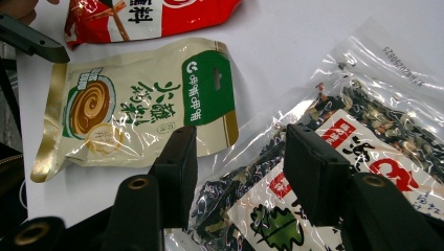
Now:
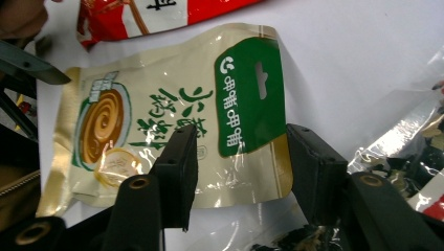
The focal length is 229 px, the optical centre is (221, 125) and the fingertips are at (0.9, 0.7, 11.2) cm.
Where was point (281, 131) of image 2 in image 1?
[230, 108]
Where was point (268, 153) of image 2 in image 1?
[221, 122]
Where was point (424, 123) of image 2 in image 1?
[309, 105]
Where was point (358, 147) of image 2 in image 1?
[273, 120]
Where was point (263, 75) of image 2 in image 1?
[218, 75]
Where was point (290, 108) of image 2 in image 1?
[235, 97]
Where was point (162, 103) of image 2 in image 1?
[141, 92]
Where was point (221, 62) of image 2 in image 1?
[187, 64]
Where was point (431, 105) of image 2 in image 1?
[314, 95]
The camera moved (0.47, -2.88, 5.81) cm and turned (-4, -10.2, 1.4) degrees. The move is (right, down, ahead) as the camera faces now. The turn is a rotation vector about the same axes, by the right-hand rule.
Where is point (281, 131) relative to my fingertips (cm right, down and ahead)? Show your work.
Same point in image 1: (230, 108)
Lens distortion: small
With the camera's turn undone = (230, 108) rotated by (4, 10.2, -1.4) degrees = (271, 90)
Disparity in y = 90 - 131 = -41 px
Pixels from centre = 90 - 125 = -35 px
Depth = (focal length · move down - pixels from centre · move ahead) / disparity = (229 · (-2.88) - (-35) · 5.81) / (-41) = (-659.52 - (-203.35)) / (-41) = -456.17 / (-41) = 11.1 cm
Right of the camera = (x - centre x) · depth / focal length = (281 - 221) · 11.1 / 229 = 2.9 cm
Down from the camera = (y - centre y) · depth / focal length = (131 - 125) · 11.1 / 229 = 0.3 cm
Offset = (right, down, depth) - fingertips = (2.9, 0.3, 11.1) - (0.9, 0.7, 11.2) = (2.0, -0.4, -0.1) cm
Would the fingertips close on that exact spot? maybe
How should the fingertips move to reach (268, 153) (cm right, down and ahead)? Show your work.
Same point in image 1: (221, 122)
Lens distortion: small
With the camera's turn undone = (221, 122) rotated by (4, 10.2, -1.4) degrees = (262, 105)
Disparity in y = 105 - 153 = -48 px
Pixels from centre = 105 - 125 = -20 px
Depth = (focal length · move down - pixels from centre · move ahead) / disparity = (229 · (-2.88) - (-20) · 5.81) / (-48) = (-659.52 - (-116.2)) / (-48) = -543.32 / (-48) = 11.3 cm
Right of the camera = (x - centre x) · depth / focal length = (268 - 221) · 11.3 / 229 = 2.3 cm
Down from the camera = (y - centre y) · depth / focal length = (153 - 125) · 11.3 / 229 = 1.4 cm
Offset = (right, down, depth) - fingertips = (2.3, 1.4, 11.3) - (0.9, 0.7, 11.2) = (1.4, 0.7, 0.1) cm
Would the fingertips close on that exact spot? yes
